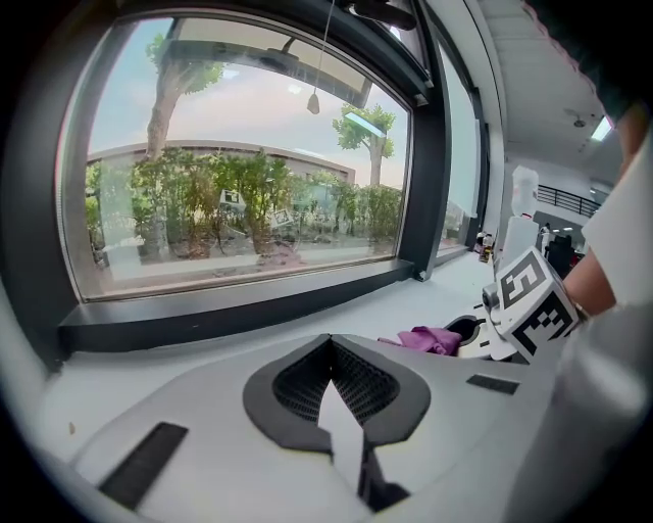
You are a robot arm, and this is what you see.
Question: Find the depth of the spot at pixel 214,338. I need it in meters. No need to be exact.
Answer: Depth: 0.19 m.

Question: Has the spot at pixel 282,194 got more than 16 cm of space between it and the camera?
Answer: Yes

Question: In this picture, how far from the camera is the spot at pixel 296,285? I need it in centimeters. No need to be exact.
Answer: 28 cm.

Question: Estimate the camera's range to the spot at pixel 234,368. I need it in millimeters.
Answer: 60 mm or so.

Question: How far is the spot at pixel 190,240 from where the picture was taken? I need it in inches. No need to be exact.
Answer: That's 8 in.

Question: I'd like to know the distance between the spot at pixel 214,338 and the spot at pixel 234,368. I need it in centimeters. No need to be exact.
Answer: The distance is about 19 cm.

